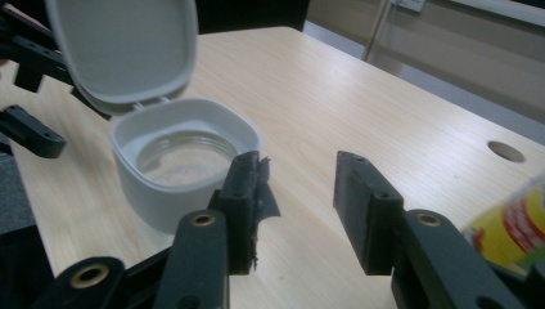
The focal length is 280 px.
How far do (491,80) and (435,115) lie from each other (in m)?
0.97

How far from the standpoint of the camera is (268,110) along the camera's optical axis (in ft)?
1.28

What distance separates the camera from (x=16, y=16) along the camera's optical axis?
0.23 meters

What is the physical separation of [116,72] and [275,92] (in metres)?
0.28

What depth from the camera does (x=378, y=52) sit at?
4.797ft

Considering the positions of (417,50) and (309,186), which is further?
(417,50)

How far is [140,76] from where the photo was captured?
0.18 meters

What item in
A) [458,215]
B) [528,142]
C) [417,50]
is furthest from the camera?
[417,50]

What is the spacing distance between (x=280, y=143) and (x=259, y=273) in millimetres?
164

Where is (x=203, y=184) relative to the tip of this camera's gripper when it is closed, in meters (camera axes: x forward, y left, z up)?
(0.021, 0.041, -0.008)

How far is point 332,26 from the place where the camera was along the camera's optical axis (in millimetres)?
1610

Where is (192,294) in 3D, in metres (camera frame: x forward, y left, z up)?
(0.049, 0.014, -0.025)

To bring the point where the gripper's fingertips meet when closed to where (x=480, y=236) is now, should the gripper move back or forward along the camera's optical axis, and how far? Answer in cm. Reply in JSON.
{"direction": "forward", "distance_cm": 3.0}

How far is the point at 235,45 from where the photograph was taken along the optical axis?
55.3 cm

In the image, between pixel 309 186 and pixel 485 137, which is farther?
pixel 485 137

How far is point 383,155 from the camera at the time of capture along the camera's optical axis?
34.8 cm

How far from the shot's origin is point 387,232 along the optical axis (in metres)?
0.07

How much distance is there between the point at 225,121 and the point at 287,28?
0.58 m

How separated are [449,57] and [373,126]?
1.12 metres

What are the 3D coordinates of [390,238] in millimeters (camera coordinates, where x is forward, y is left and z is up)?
(74, -31, -22)

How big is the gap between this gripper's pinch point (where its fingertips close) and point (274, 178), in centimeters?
17.8

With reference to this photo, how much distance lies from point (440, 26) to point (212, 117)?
1389mm

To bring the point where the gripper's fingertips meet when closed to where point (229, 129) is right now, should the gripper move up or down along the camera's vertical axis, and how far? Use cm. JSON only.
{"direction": "up", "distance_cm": 2.3}

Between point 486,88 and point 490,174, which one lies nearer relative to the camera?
point 490,174

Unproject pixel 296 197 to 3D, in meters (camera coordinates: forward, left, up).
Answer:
(0.273, -0.024, -0.042)

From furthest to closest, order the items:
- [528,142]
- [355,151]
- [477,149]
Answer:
[528,142], [477,149], [355,151]

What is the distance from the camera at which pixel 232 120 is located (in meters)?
0.18
